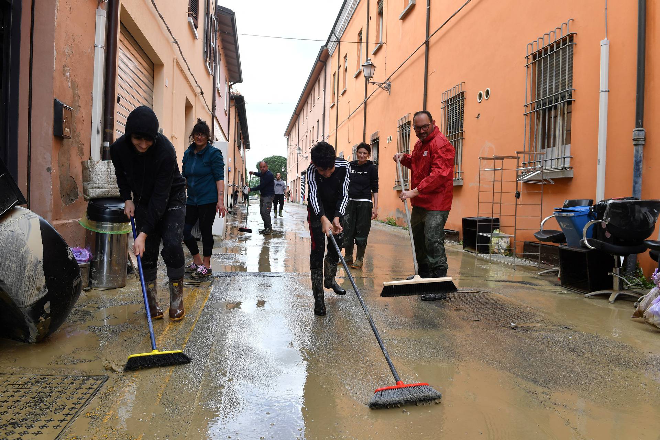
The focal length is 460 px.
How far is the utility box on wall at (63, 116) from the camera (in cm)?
404.7
